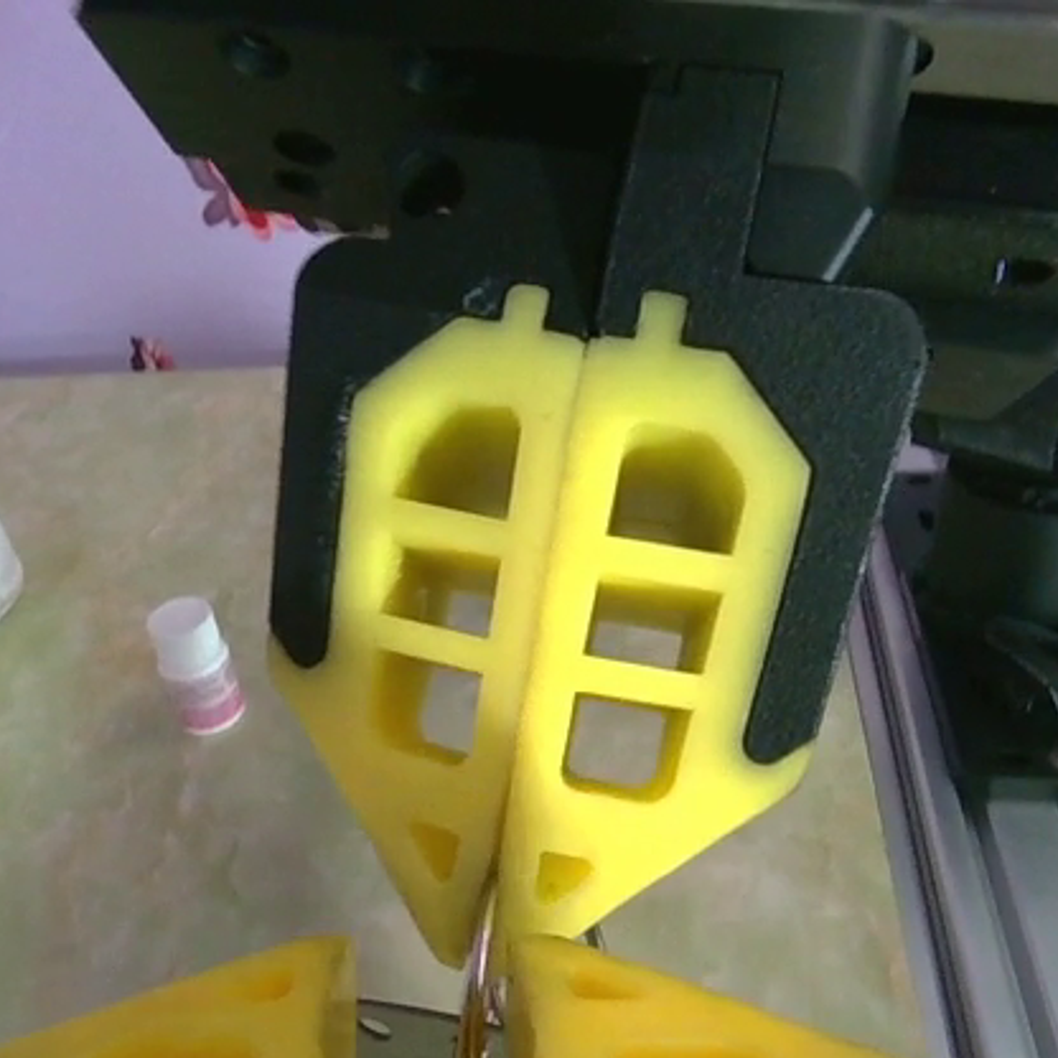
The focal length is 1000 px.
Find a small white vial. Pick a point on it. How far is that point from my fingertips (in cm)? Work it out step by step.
Where the fingertips would meet: at (428, 922), depth ≈ 9.5 cm
Small white vial: at (194, 654), depth ≈ 38.3 cm
Ahead = object depth − fingertip depth = 38.3 − 9.5 = 28.8 cm
Right of the fingertips ≈ -8.6 cm
Down from the fingertips ≈ -1.2 cm
Straight-line distance = √(ahead² + right² + down²) = √(28.8² + (-8.6)² + (-1.2)²) = 30.1 cm
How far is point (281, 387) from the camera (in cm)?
67.1
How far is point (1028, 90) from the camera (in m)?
0.087
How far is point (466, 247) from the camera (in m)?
0.085
